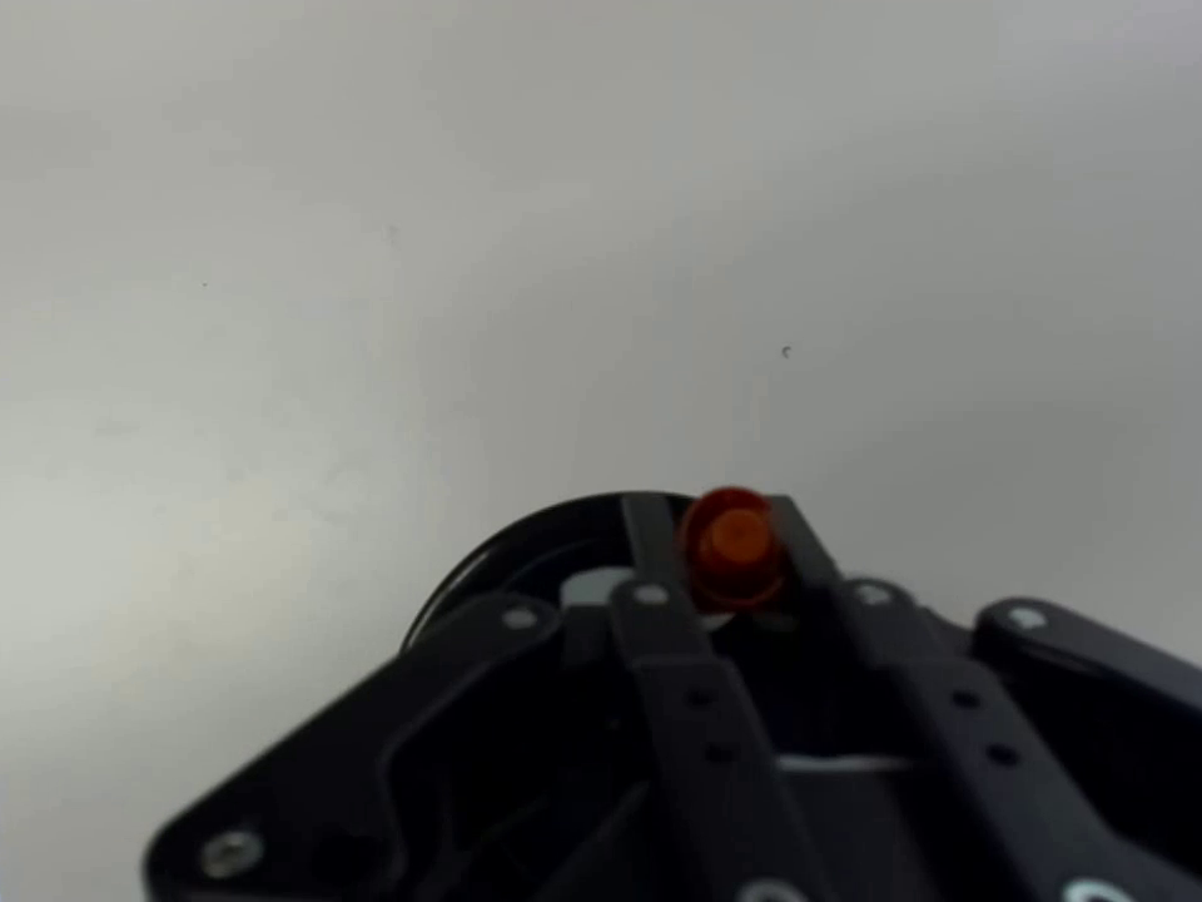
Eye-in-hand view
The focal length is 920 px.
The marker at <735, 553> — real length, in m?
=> 0.022 meters
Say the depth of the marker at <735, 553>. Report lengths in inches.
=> 5.6 inches
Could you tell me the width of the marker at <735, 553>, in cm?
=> 1.5 centimeters
